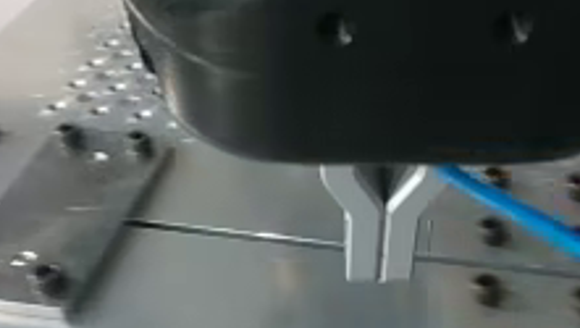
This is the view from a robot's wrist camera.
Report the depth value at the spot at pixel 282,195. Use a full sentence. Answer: Looking through the camera, the spot at pixel 282,195 is about 30.1 cm away.
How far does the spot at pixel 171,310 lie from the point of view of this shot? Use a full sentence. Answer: From the lens, the spot at pixel 171,310 is about 25.4 cm away.
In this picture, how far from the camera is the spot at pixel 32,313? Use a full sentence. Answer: The spot at pixel 32,313 is at a depth of 25.5 cm.
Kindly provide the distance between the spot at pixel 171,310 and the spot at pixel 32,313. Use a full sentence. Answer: The segment joining the spot at pixel 171,310 and the spot at pixel 32,313 has a length of 4.4 cm.
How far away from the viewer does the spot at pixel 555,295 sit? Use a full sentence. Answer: Measured from the camera, the spot at pixel 555,295 is 24.9 cm away.
